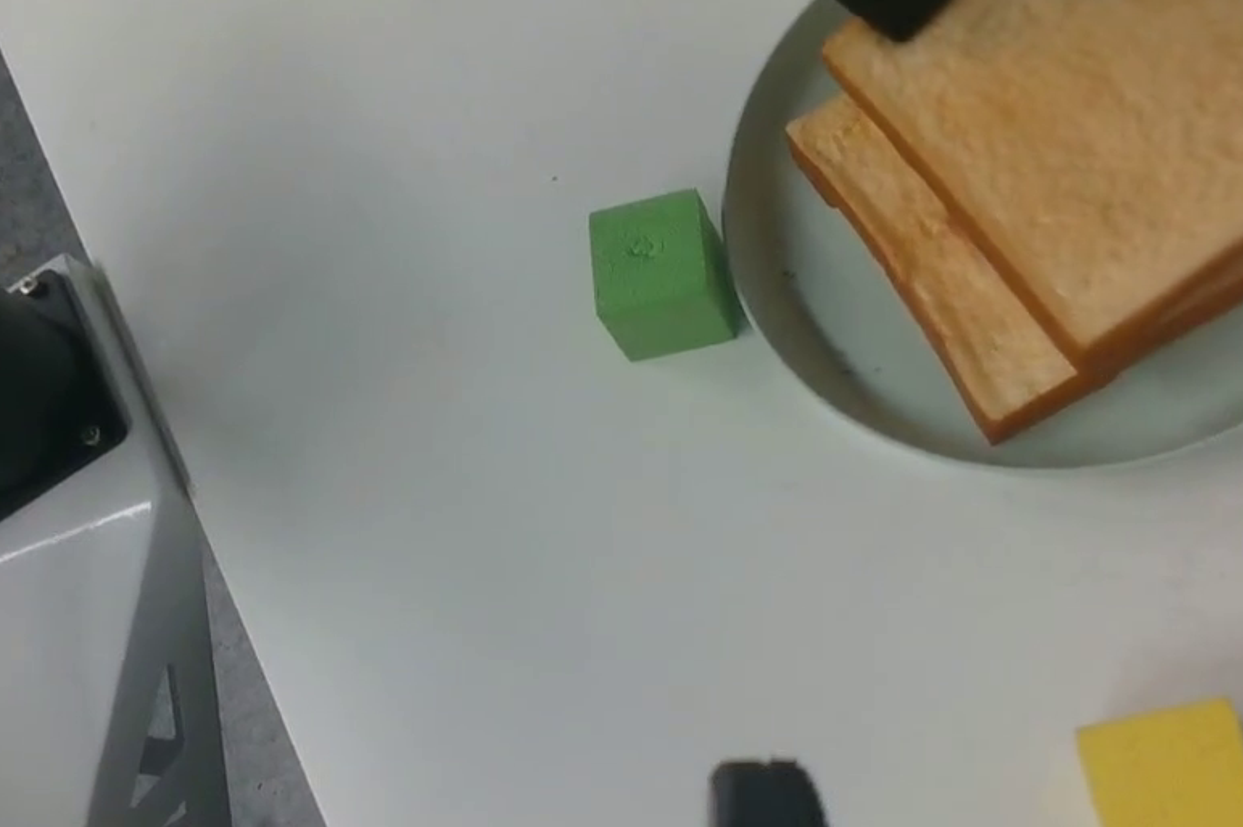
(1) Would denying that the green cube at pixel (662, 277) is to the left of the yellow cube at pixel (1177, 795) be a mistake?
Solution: yes
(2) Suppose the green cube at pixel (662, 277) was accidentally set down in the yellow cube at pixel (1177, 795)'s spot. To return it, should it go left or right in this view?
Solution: left
